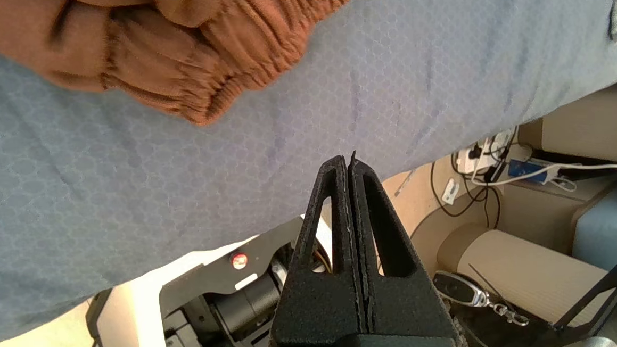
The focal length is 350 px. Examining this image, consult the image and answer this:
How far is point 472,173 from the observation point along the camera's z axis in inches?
48.68

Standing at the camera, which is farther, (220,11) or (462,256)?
(462,256)

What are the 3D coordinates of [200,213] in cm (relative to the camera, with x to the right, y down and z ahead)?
(-6.0, 2.3, 19.5)

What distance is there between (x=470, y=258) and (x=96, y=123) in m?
1.224

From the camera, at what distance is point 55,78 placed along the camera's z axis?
11.7 centimetres

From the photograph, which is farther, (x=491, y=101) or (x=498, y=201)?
(x=498, y=201)

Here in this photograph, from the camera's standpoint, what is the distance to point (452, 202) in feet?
4.093

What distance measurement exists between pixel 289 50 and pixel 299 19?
0.016 metres

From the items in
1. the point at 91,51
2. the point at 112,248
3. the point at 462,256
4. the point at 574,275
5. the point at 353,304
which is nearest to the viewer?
the point at 353,304

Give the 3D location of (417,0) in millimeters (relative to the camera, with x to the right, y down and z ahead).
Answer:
(70, -110, 221)

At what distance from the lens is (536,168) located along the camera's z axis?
1.262 m

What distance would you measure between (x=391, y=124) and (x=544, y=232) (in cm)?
124.4

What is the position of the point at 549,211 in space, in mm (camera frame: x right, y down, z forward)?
(831, 131, 1170)

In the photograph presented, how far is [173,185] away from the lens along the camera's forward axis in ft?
0.581

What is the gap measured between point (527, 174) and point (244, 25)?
1.420 metres

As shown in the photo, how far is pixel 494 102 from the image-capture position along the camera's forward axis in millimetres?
318

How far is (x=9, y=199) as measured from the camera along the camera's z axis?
0.140 meters

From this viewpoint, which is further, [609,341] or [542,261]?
[542,261]

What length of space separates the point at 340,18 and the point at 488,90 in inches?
6.91

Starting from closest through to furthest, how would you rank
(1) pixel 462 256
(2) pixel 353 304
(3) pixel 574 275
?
(2) pixel 353 304 → (3) pixel 574 275 → (1) pixel 462 256

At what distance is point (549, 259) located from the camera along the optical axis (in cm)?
101.3

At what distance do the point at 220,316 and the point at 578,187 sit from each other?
4.088 ft

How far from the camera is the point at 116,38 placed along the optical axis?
116mm
